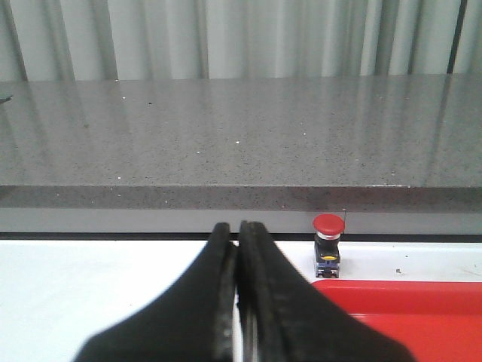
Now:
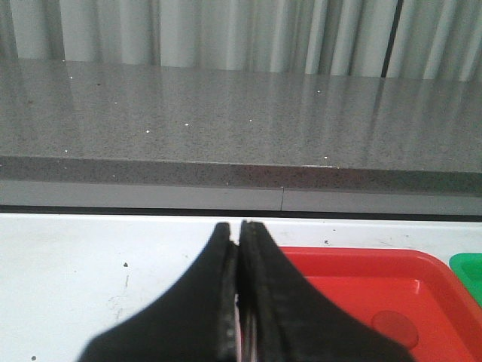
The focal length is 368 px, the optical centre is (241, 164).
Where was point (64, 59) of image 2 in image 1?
[117, 79]
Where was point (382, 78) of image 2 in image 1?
[449, 74]
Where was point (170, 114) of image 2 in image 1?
[220, 131]
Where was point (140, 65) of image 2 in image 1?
[189, 79]
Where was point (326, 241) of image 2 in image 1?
[398, 270]
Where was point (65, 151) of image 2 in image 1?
[119, 178]
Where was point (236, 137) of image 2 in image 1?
[290, 154]
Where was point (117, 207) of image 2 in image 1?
[171, 233]
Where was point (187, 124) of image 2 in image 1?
[237, 142]
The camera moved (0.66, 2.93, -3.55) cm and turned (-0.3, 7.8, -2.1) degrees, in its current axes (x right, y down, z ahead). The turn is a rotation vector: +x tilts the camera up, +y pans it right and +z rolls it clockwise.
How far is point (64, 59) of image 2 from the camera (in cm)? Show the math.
In image 1: (117, 79)
Lens distortion: small
Corrected for the turn = (117, 79) rotated by (0.3, -7.8, 2.1) degrees = (61, 66)
Disparity in y = 66 - 59 = 7 px, too small to triangulate
Depth ~ 112.5 cm
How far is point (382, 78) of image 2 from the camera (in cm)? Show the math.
In image 1: (449, 74)
Lens distortion: small
Corrected for the turn = (449, 74) rotated by (0.3, -7.8, 2.1) degrees = (390, 84)
Disparity in x = 390 - 382 = 8 px, too small to triangulate
Depth ~ 116.0 cm
